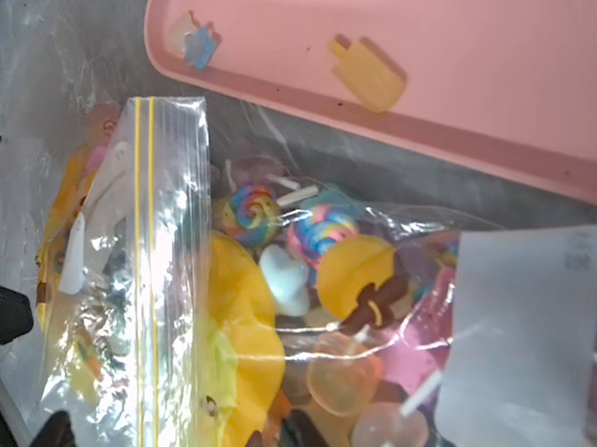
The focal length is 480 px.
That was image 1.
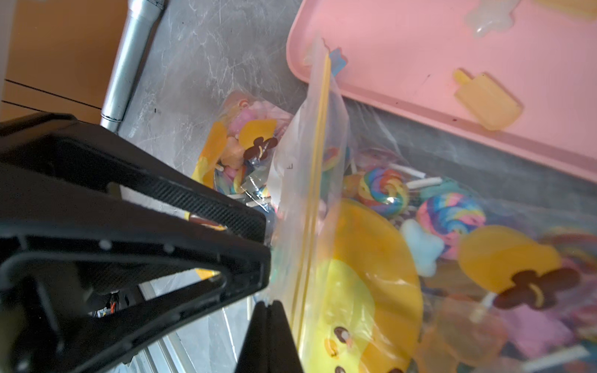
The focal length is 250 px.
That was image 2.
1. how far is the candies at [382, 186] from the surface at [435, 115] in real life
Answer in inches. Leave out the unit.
2.1
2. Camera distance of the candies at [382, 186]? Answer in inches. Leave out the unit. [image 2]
5.4
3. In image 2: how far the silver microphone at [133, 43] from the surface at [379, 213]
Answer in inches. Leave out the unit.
16.2
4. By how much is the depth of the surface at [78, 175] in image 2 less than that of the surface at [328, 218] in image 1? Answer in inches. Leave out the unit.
3.7
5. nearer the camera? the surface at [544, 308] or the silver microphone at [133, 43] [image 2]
surface at [544, 308]
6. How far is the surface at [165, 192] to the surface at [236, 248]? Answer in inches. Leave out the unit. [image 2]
1.5
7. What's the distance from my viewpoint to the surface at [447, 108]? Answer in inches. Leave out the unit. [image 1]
7.1
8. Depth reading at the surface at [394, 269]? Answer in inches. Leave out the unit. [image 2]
4.7
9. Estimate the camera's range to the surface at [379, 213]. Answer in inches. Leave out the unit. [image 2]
5.2
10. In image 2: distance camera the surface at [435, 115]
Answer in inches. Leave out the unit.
6.0
